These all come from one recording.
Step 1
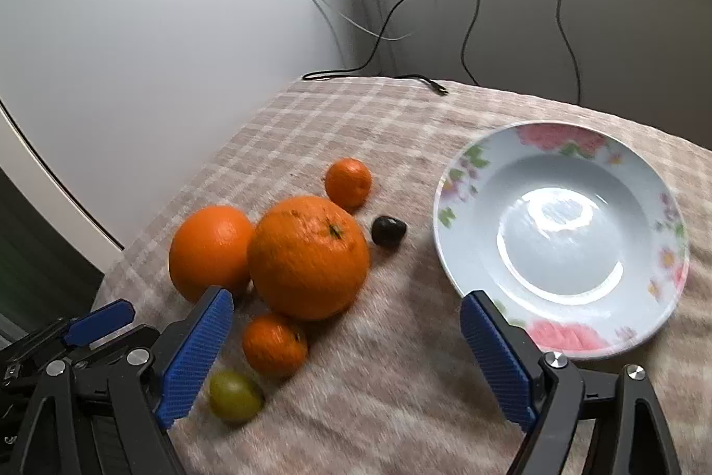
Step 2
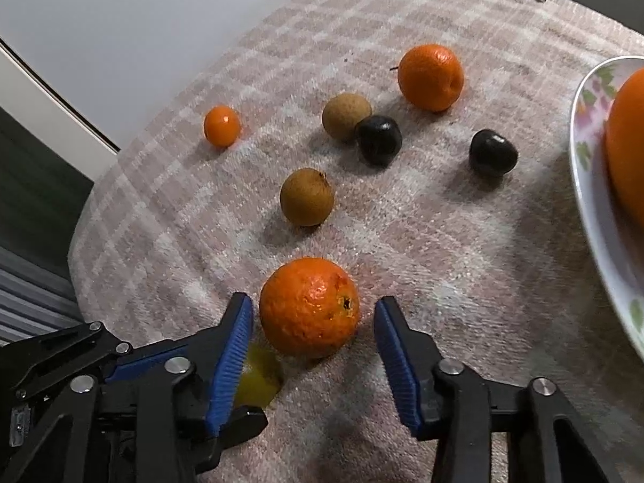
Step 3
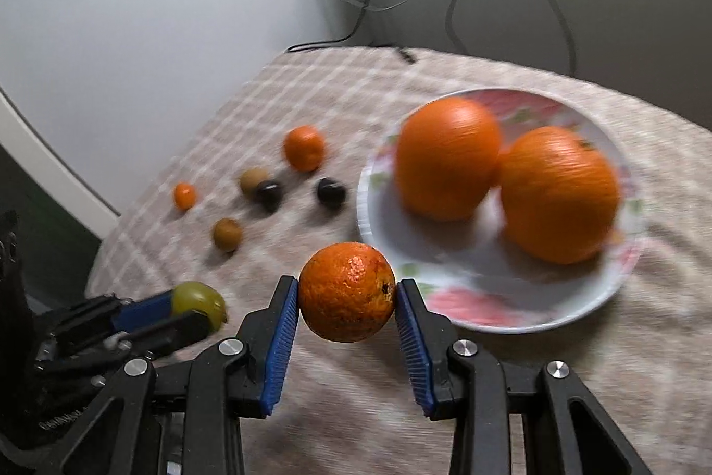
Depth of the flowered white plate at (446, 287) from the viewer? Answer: Approx. 152 mm
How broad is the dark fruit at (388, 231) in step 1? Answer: Approx. 25 mm
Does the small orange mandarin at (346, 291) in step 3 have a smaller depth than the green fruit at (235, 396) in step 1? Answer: Yes
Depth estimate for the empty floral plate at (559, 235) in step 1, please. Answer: Approx. 190 mm
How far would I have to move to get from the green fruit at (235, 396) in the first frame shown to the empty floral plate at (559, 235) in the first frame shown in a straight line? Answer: Approx. 239 mm
